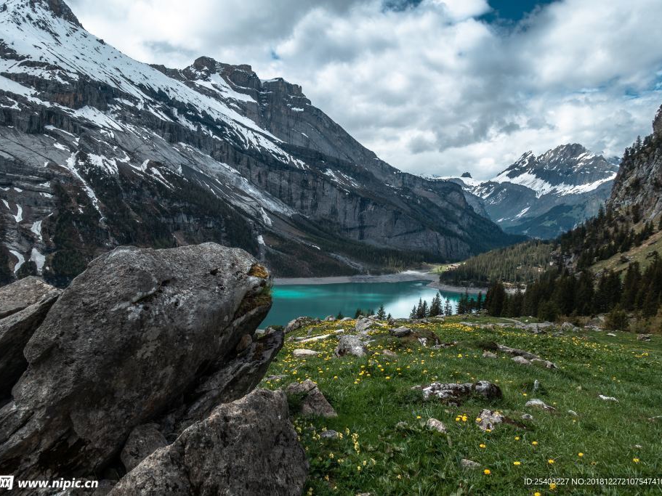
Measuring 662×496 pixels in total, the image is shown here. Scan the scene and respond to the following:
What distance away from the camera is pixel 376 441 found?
30.9 feet

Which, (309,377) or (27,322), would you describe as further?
(309,377)

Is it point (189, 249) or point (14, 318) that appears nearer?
point (14, 318)

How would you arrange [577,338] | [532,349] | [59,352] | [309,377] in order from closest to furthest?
[59,352] < [309,377] < [532,349] < [577,338]

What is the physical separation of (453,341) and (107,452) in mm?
21703

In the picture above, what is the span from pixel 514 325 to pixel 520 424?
1437 inches

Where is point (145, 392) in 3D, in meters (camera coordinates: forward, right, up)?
(8.42, -4.39, -3.42)

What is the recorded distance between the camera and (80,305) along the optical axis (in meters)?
7.98

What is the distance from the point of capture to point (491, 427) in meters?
9.75

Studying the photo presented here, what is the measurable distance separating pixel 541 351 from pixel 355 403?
17160 mm

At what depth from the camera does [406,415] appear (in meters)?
10.7

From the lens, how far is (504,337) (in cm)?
2805

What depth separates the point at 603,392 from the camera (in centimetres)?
1520

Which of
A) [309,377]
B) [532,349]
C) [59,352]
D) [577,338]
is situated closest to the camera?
[59,352]

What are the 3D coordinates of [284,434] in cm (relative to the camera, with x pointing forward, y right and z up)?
(793, -103, -409)

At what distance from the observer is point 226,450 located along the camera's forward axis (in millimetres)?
6570

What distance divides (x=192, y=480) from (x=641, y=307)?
77292 mm

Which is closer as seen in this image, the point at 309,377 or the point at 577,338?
the point at 309,377

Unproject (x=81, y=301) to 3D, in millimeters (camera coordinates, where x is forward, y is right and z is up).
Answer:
(8015, -5663, -1226)

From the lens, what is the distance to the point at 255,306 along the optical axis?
1166 cm

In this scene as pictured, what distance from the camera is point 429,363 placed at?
1685cm

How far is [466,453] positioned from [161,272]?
8.64 meters

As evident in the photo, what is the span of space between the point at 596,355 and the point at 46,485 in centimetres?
2651
